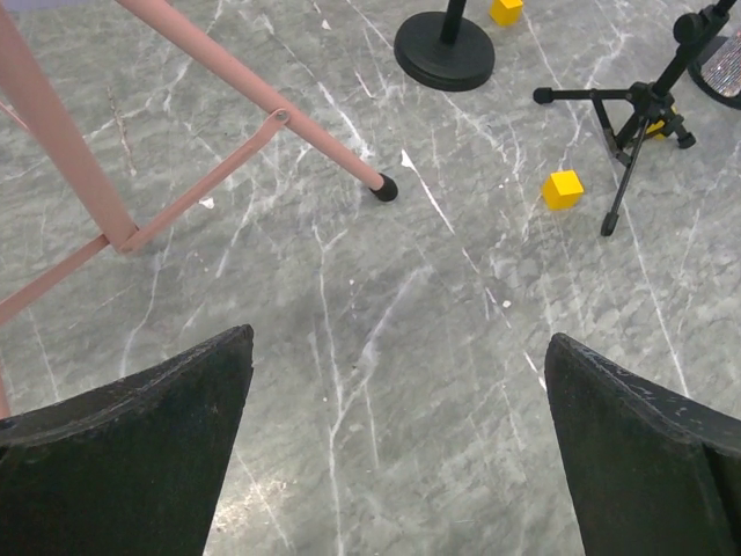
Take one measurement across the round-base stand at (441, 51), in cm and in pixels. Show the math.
Physical size: about 10.7 cm
Endpoints: (394, 39), (493, 65)
Apparent size = sqrt((493 - 394)^2 + (65 - 39)^2) = 102 px
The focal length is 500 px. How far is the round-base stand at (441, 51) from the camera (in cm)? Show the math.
Depth = focal length * physical size / apparent size = 500 * 10.7 / 102 = 52.5 cm
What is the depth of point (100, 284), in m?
0.364
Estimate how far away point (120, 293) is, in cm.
36.3
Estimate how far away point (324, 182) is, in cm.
43.9
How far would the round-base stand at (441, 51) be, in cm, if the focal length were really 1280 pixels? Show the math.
Depth = focal length * physical size / apparent size = 1280 * 10.7 / 102 = 134.3 cm
